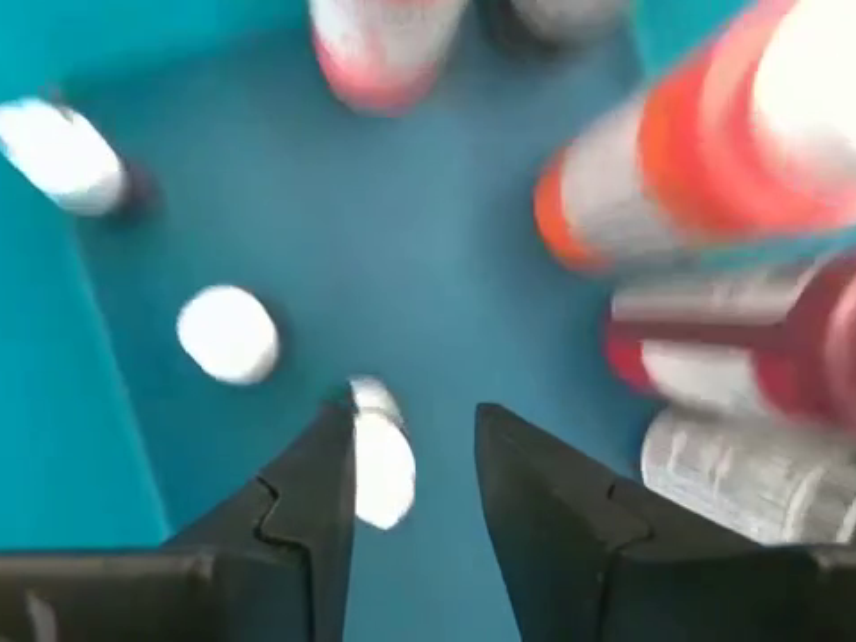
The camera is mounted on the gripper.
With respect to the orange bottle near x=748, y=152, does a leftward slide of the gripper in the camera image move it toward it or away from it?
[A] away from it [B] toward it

[A] away from it

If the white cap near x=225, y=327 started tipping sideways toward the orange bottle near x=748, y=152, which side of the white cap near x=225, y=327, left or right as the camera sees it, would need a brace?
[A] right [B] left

[A] right

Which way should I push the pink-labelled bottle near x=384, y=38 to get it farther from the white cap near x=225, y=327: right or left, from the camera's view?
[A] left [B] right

[B] right

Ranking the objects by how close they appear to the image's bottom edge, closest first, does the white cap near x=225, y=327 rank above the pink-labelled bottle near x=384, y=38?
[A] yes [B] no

[A] yes

